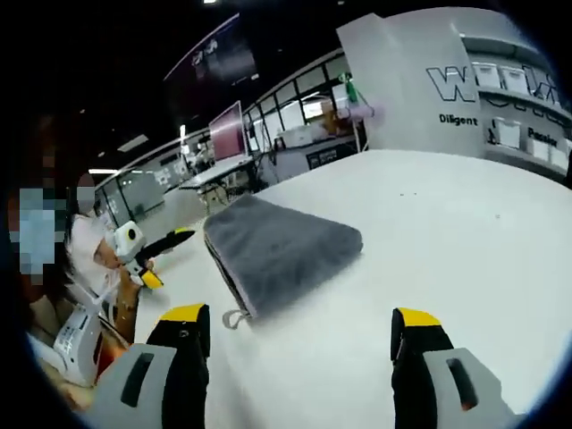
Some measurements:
In camera coordinates, the surface at (301, 340) has a depth of 163 millimeters.
In camera coordinates, the surface at (453, 202) has a depth of 295 millimeters.
In camera coordinates, the surface at (244, 77) has a depth of 513 millimeters.
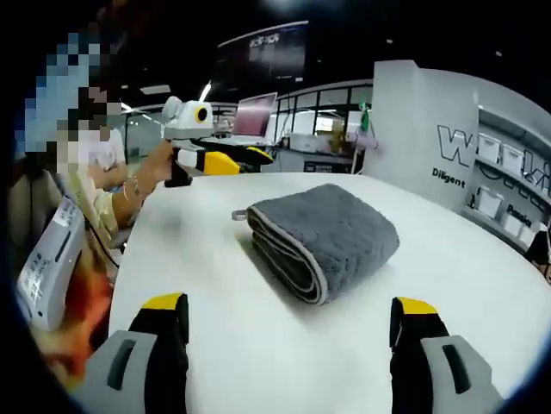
In camera coordinates, the surface at (161, 289) has a depth of 160 millimeters.
In camera coordinates, the surface at (263, 298) has a depth of 180 millimeters.
In camera coordinates, the surface at (290, 130) has a depth of 5238 millimeters.
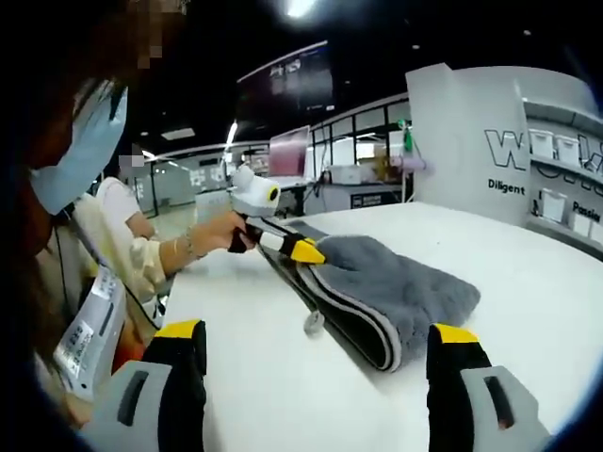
In camera coordinates, the surface at (325, 105) has a depth of 649 millimeters.
In camera coordinates, the surface at (327, 153) has a depth of 5452 millimeters.
In camera coordinates, the surface at (228, 375) has a depth of 146 millimeters.
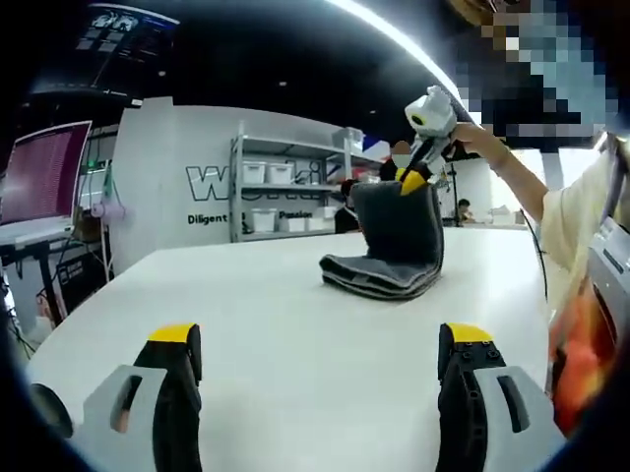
In camera coordinates, the surface at (246, 119) has a depth of 2602 millimeters.
In camera coordinates, the surface at (244, 207) has a depth of 2701 millimeters.
In camera coordinates, the surface at (236, 275) has a depth of 424 millimeters.
